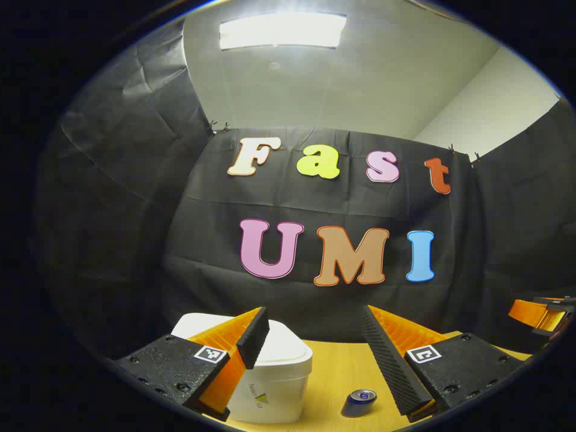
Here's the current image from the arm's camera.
Question: hey which is further back, the surface at <344, 222> or the surface at <289, 129>
Answer: surface at <289, 129>

Question: Checking: how far is the surface at <210, 199> from my camera right now? In centimetres, please. Round it. Digits only.
Answer: 96

Question: The surface at <397, 83> from the surface at <253, 102>, distance? In centimetres, please. Round it. Digits only.
Answer: 176

Question: What's the depth to the surface at <397, 83>? In centimetres, please. Round it. Digits only.
Answer: 136

Question: depth of the surface at <429, 157>
In centimetres, please. Round it. Digits only.
Answer: 85

